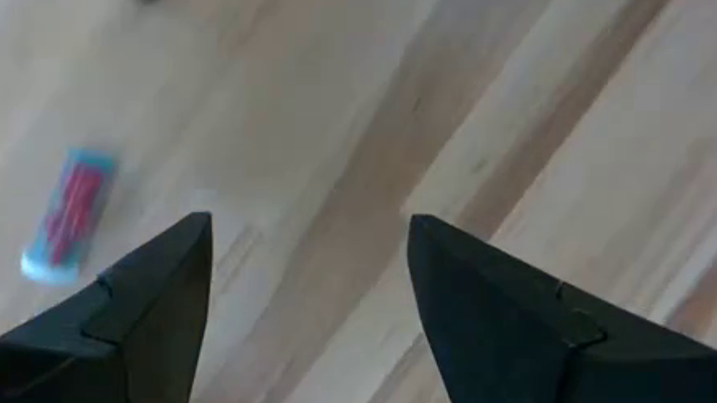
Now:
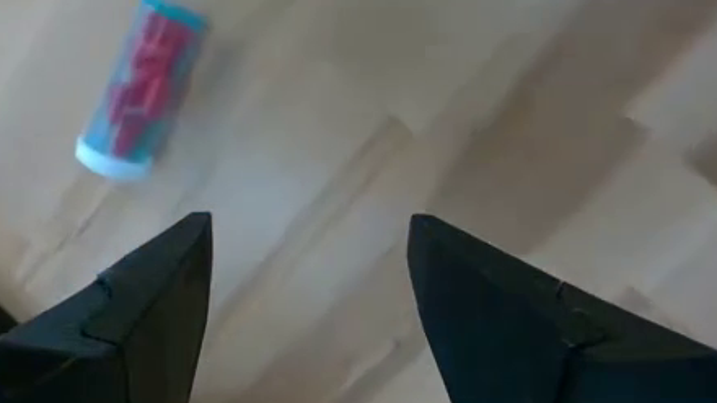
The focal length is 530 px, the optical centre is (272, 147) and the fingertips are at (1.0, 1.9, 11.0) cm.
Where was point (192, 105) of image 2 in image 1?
[107, 222]
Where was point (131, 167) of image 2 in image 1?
[63, 272]
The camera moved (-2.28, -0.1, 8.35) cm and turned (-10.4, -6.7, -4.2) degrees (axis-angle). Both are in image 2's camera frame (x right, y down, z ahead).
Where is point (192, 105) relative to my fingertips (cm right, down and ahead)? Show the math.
In image 1: (107, 222)
Lens distortion: small
Corrected for the turn = (107, 222) rotated by (10.4, 6.7, 4.2) degrees = (173, 115)
Shift in x = 173 - 192 = -19 px
Pixels from centre = 173 - 272 = -99 px
Depth = (focal length * move right - pixels from centre * move ahead) / shift = (530 * (-2.28) - (-99) * 8.35) / (-19) = (-1208.4 - (-826.65)) / (-19) = -381.75 / (-19) = 20.1 cm
Right of the camera = (x - centre x) * depth / focal length = (192 - 272) * 20.1 / 530 = -3.0 cm
Down from the camera = (y - centre y) * depth / focal length = (105 - 147) * 20.1 / 530 = -1.6 cm
From the fingertips = (right, down, depth) - fingertips = (-3.0, -1.6, 20.1) - (1.0, 1.9, 11.0) = (-4.0, -3.5, 9.1) cm
Between the fingers? no
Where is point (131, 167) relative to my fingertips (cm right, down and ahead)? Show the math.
In image 1: (63, 272)
Lens distortion: small
Corrected for the turn = (63, 272) rotated by (10.4, 6.7, 4.2) degrees = (131, 158)
Shift in y = 158 - 167 = -9 px, too small to triangulate
Estimated depth ≈ 19.9 cm
Right of the camera = (x - centre x) * depth / focal length = (131 - 272) * 19.9 / 530 = -5.3 cm
Down from the camera = (y - centre y) * depth / focal length = (167 - 147) * 19.9 / 530 = 0.8 cm
From the fingertips = (right, down, depth) - fingertips = (-5.3, 0.8, 19.9) - (1.0, 1.9, 11.0) = (-6.3, -1.1, 8.9) cm
Between the fingers? no
